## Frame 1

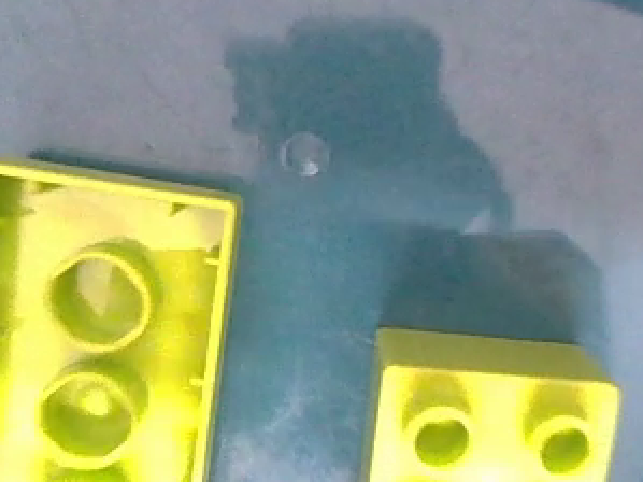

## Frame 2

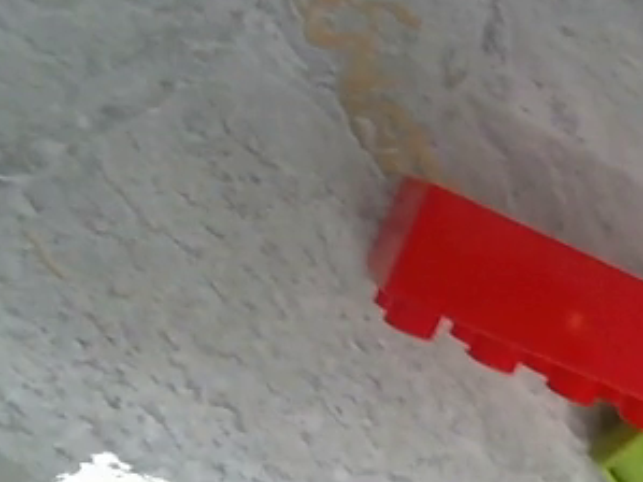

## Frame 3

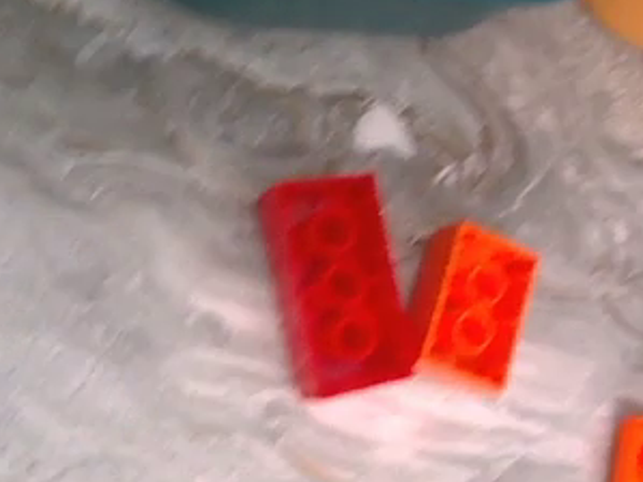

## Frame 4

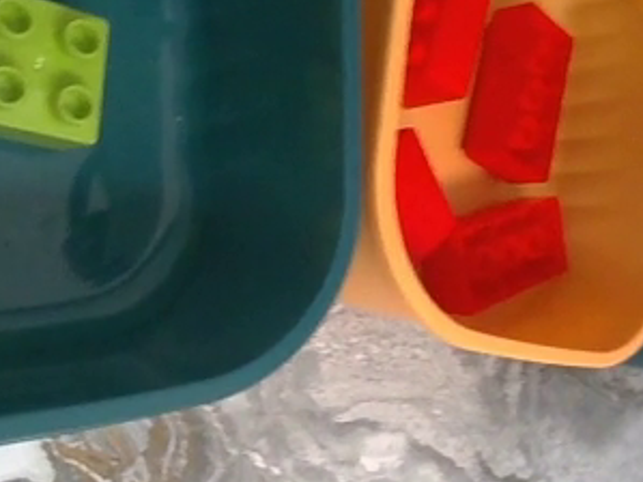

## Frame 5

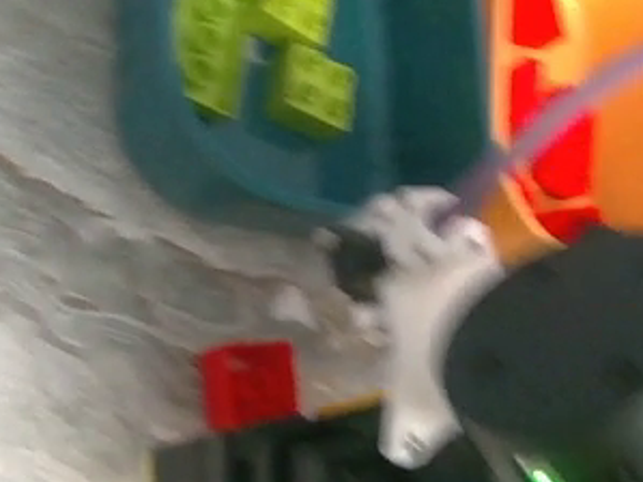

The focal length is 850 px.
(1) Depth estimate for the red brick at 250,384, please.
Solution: 0.330 metres.
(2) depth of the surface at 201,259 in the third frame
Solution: 0.259 metres.
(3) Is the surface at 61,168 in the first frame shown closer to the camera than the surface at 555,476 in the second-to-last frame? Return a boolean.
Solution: True
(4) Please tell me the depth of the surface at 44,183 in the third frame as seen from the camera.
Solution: 0.248 metres.
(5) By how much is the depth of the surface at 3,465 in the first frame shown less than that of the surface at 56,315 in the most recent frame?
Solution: 0.199 metres.
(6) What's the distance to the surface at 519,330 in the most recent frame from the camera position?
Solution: 0.156 metres.
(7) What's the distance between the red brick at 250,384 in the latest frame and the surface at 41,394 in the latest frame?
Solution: 0.073 metres.
